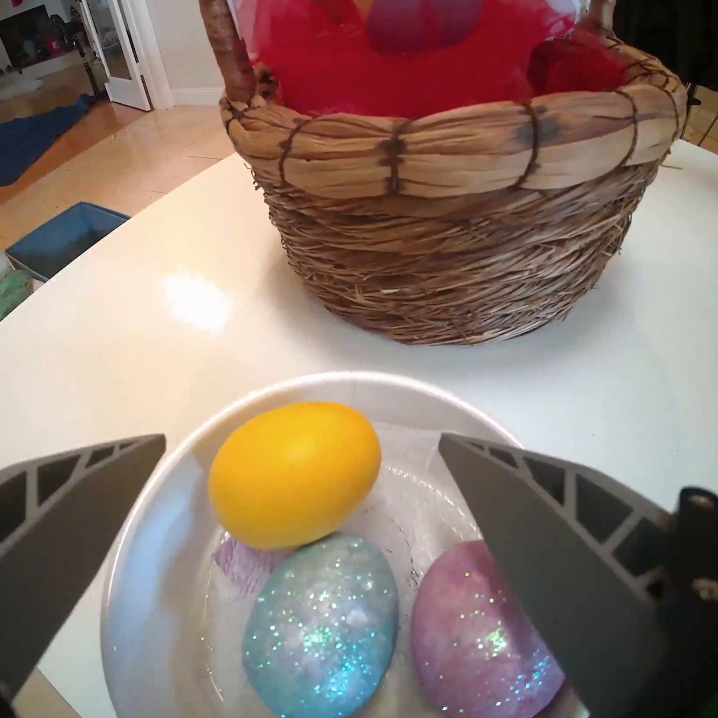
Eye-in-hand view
First claim: the pink glitter egg seen at <485, 665> is not nearer the camera than the purple egg seen at <431, 5>. Second claim: the purple egg seen at <431, 5> is not nearer the camera than the pink glitter egg seen at <485, 665>. Which is accurate, the first claim or the second claim?
1. the second claim
2. the first claim
1. the second claim

Which edge of the photo, left or right, is the pink glitter egg seen at <485, 665> farther from?
1. left
2. right
1. left

To grab the pink glitter egg seen at <485, 665> from the side while staying clear of the yellow egg seen at <295, 470>, approach from its right or left side, camera's view?
1. right
2. left
1. right

